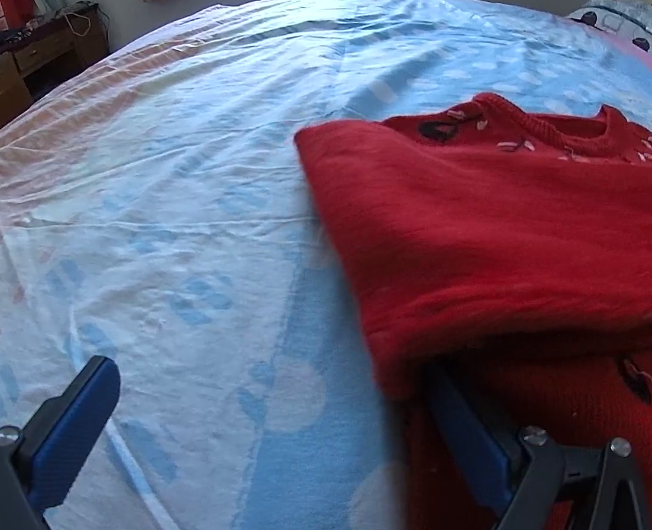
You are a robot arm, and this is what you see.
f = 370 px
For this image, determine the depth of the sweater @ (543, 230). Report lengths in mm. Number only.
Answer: 133
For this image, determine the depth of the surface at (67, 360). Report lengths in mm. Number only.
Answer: 125
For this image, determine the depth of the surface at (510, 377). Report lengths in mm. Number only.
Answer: 94
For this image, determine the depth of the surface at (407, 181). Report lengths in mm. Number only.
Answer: 148
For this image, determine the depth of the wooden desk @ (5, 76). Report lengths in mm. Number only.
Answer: 957
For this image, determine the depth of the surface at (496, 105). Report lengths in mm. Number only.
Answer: 235
